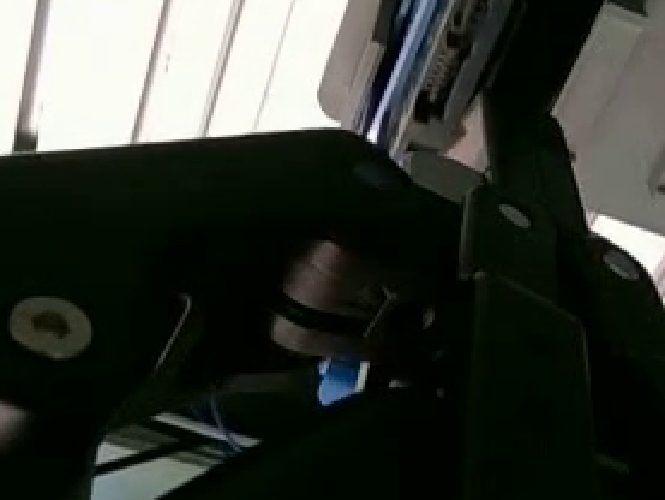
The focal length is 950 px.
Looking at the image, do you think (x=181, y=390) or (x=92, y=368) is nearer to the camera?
(x=92, y=368)

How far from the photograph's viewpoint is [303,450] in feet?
0.265

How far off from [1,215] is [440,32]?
0.280ft

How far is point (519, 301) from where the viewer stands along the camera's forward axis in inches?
3.89

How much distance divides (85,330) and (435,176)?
0.226 feet

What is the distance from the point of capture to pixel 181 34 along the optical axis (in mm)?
323

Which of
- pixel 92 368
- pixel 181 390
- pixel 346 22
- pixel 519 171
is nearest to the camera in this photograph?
pixel 92 368

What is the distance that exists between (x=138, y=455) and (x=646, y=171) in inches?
41.74

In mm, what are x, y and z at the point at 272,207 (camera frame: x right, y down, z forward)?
(-6, -5, 103)

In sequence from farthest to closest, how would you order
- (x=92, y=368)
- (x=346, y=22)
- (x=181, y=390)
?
(x=346, y=22), (x=181, y=390), (x=92, y=368)

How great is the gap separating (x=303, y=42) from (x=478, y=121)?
0.563 ft

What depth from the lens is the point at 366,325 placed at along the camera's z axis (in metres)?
0.110

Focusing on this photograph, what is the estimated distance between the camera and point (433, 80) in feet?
0.511

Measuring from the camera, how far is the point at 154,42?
0.326 meters

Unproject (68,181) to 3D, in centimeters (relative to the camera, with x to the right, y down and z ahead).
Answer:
(-2.5, -0.7, 9.5)

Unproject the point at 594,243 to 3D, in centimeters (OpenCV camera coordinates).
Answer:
(3.6, -0.1, 12.7)

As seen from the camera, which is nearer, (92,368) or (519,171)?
(92,368)

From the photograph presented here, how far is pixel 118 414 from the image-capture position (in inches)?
3.14

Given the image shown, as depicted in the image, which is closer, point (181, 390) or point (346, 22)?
point (181, 390)

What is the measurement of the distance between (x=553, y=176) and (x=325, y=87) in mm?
185

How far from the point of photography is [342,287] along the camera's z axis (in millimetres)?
109

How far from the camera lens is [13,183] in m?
0.092
